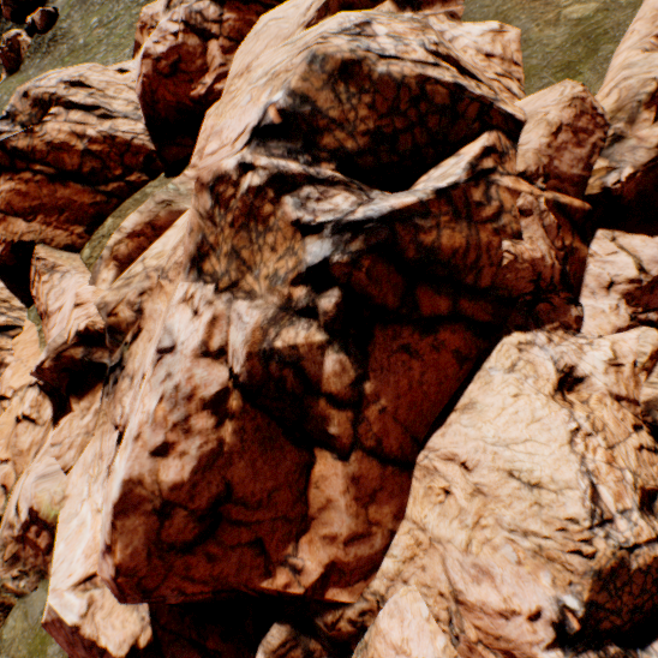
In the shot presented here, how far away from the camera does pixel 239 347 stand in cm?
796

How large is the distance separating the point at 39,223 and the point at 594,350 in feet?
98.7

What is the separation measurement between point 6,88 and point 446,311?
236 feet

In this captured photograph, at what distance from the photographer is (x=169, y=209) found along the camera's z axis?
1894cm

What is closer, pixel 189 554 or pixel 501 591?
pixel 501 591

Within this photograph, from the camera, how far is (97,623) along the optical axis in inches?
406

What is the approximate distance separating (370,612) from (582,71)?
54.8ft

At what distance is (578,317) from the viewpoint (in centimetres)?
887

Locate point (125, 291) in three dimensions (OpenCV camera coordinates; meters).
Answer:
(-8.33, -1.58, 15.37)

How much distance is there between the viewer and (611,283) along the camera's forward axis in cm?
885

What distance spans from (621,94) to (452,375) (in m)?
8.32

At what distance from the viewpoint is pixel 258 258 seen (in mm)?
8406

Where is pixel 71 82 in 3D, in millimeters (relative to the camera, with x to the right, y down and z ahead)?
(-18196, -17445, 25563)

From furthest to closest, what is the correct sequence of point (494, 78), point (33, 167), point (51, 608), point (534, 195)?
point (33, 167) > point (494, 78) > point (51, 608) > point (534, 195)

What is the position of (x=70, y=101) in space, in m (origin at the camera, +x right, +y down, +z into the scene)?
(-17.33, -15.26, 24.31)

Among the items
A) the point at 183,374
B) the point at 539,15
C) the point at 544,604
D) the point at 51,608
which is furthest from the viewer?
the point at 539,15

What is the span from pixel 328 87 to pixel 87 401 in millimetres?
15419

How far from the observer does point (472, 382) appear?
813 cm

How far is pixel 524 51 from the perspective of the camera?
45.5 ft

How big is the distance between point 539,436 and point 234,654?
891 centimetres

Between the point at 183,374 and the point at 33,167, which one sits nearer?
the point at 183,374

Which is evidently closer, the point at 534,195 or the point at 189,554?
the point at 189,554

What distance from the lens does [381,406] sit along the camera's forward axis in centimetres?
786
